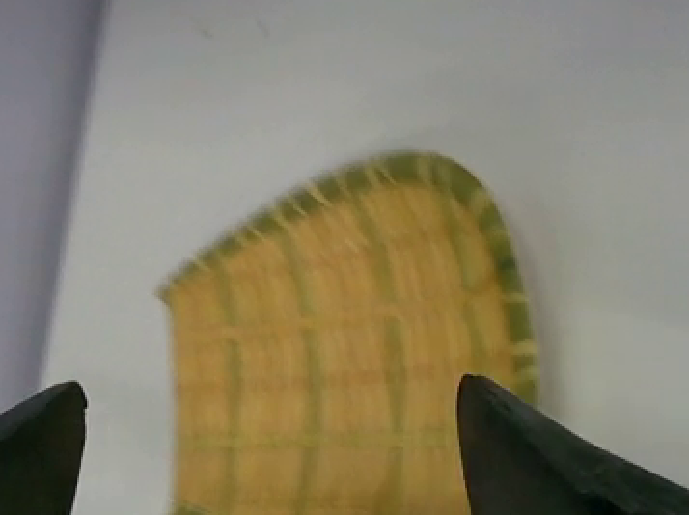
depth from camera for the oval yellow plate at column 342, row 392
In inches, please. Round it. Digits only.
12
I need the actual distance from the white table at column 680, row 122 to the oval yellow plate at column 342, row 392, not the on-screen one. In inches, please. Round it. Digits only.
6
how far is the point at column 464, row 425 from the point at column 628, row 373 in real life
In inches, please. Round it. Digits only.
5
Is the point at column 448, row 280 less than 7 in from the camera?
no
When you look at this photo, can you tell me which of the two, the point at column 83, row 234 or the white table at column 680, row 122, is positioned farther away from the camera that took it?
point at column 83, row 234
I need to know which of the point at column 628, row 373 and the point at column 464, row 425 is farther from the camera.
point at column 628, row 373
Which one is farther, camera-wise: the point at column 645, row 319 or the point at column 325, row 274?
point at column 325, row 274
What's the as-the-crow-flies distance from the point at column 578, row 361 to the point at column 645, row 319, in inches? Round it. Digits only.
1
